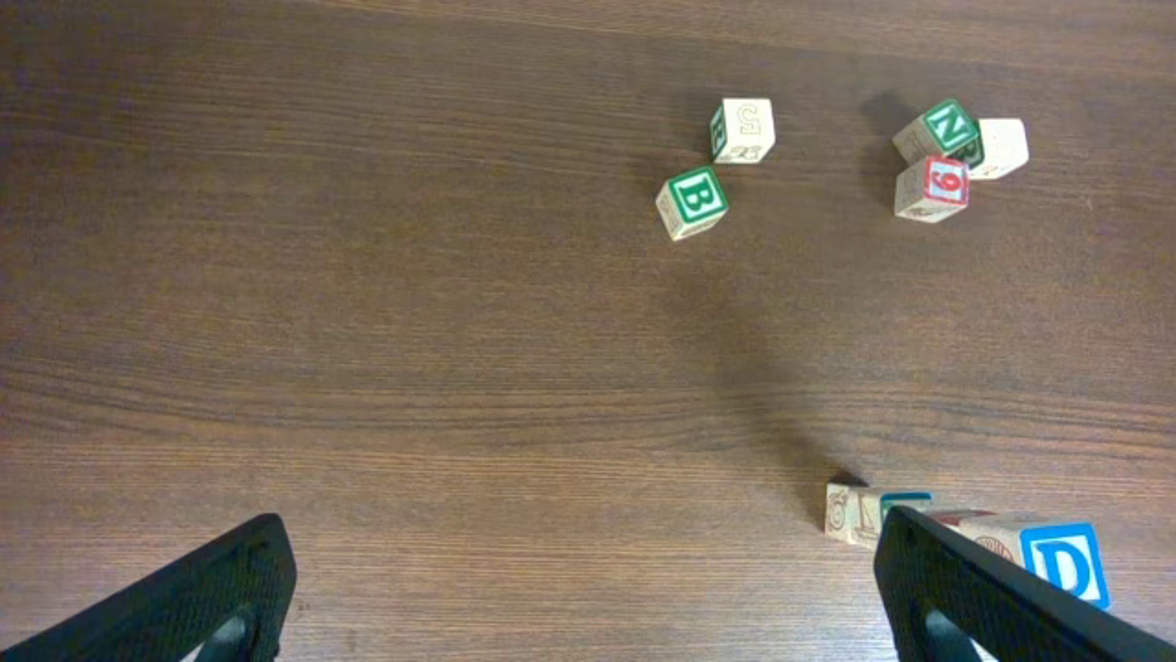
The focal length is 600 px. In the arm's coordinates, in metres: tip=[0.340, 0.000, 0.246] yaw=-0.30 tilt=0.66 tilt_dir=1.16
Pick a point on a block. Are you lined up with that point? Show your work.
Block: at (741, 122)
Spot straight below the gripper: (549, 476)
Error right in the picture: about 0.112 m
Error up in the picture: about 0.210 m
Picture right, in the arm's axes = (cos(yaw), sin(yaw)) = (cos(-0.30), sin(-0.30)) = (0.955, -0.296)
Picture up, in the arm's axes = (-sin(yaw), cos(yaw)) = (0.296, 0.955)
Move = error right * picture right + error up * picture up = 0.112 * (0.955, -0.296) + 0.210 * (0.296, 0.955) = (0.169, 0.167) m
Goal = tip + move = (0.340, 0.000) + (0.169, 0.167) = (0.509, 0.167) m
Length of the move = sqrt(0.169^2 + 0.167^2) = 0.238 m
Lined up (within 0.02 m)? 0.238 >= 0.02, so no
